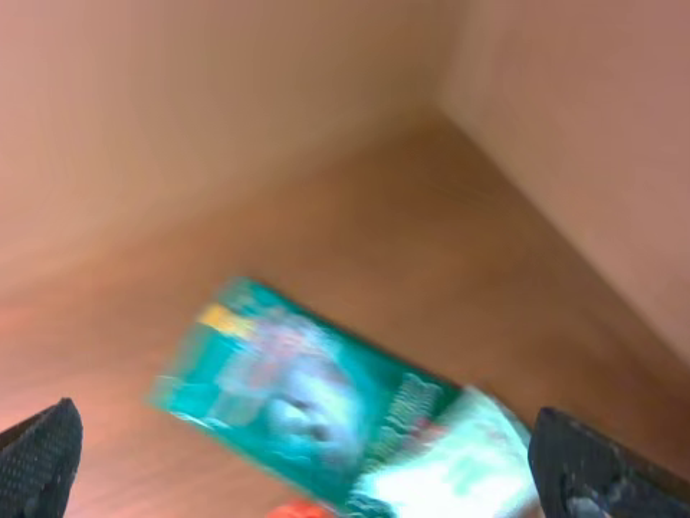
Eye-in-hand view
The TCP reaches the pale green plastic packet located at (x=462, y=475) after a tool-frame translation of 4.5 inches to the right, 8.6 inches down and 6.8 inches forward.
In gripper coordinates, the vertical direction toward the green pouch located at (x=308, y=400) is down.
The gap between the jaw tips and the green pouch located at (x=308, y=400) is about 12.4 inches.
